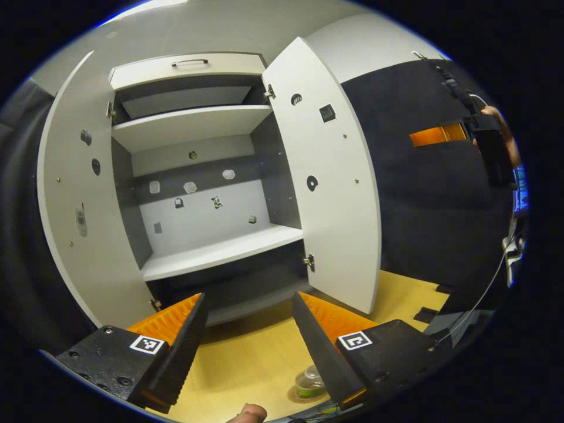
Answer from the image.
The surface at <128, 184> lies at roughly 432 mm from the camera.
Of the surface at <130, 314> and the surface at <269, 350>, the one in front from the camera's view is the surface at <130, 314>.
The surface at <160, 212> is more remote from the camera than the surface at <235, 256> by 110 mm.
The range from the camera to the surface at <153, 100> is 420 mm.
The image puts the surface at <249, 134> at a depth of 725 mm.
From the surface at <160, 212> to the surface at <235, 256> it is 352 mm.
